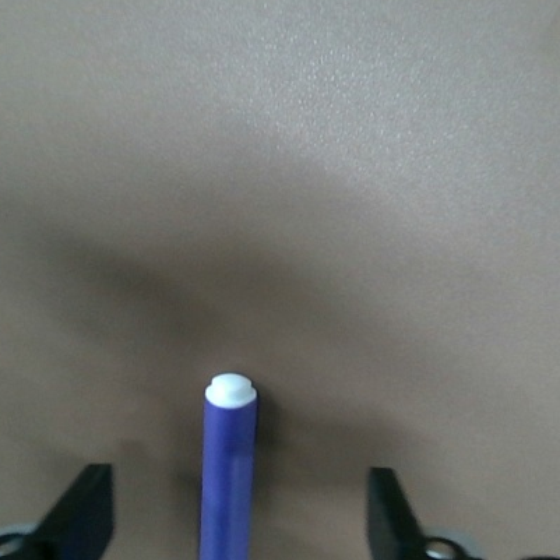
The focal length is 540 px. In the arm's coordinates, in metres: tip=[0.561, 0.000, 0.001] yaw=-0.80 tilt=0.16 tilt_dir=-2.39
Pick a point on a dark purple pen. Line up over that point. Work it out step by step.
Dark purple pen: at (229, 493)
Where the gripper would land: (239, 488)
Offset right in the image ≈ -0.002 m
Offset up in the image ≈ 0.004 m
Image right, in the arm's axes = (cos(yaw), sin(yaw)) = (cos(-0.80), sin(-0.80)) = (0.697, -0.717)
Image up, in the arm's axes = (-sin(yaw), cos(yaw)) = (0.717, 0.697)
Move = offset right * image right + offset up * image up = -0.002 * (0.697, -0.717) + 0.004 * (0.717, 0.697) = (0.001, 0.004) m
Goal = tip + move = (0.561, 0.000) + (0.001, 0.004) = (0.562, 0.004) m
Distance to move = sqrt(0.001^2 + 0.004^2) = 0.004 m
Lined up to begin with (within 0.02 m)? 0.004 < 0.02, so yes
